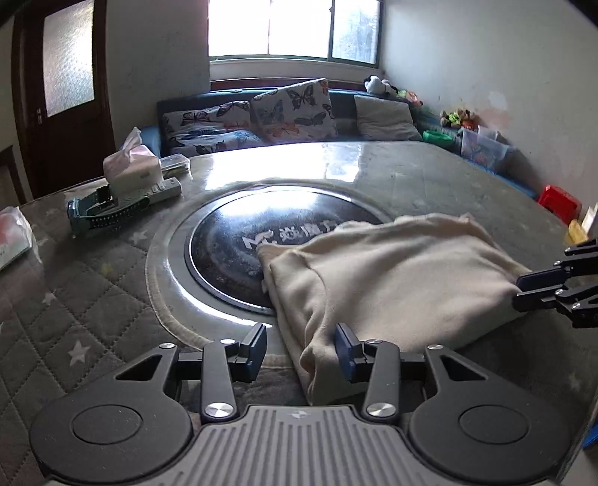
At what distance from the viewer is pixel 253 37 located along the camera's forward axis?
2.061 metres

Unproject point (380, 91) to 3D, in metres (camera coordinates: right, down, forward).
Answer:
(0.728, -1.588, 2.133)

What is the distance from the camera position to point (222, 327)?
20.4 cm

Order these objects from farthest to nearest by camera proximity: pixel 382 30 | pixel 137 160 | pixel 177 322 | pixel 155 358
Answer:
pixel 382 30
pixel 137 160
pixel 177 322
pixel 155 358

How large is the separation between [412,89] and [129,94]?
106.12 inches

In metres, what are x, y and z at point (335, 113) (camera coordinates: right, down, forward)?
(0.274, -1.218, 2.018)

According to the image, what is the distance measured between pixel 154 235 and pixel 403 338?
0.280 m

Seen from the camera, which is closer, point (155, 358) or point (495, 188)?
point (155, 358)

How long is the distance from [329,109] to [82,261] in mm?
2085

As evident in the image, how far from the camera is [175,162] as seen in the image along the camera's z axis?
441 millimetres

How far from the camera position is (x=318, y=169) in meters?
0.465

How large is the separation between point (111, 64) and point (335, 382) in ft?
7.469

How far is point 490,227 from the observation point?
1.144 feet

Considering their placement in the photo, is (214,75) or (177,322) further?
(214,75)

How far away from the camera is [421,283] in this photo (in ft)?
0.703

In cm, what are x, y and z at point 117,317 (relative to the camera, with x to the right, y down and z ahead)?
(-15.6, 4.6, 19.6)

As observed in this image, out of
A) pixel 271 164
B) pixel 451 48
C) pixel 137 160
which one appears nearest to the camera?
pixel 137 160

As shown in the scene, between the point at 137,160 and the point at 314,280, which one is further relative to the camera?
the point at 137,160

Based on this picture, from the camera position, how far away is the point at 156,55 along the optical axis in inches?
53.13

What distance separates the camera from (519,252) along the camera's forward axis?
30.1 cm

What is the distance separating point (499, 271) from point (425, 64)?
2.968 meters

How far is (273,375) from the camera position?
0.168 meters

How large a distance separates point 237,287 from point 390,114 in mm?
2413
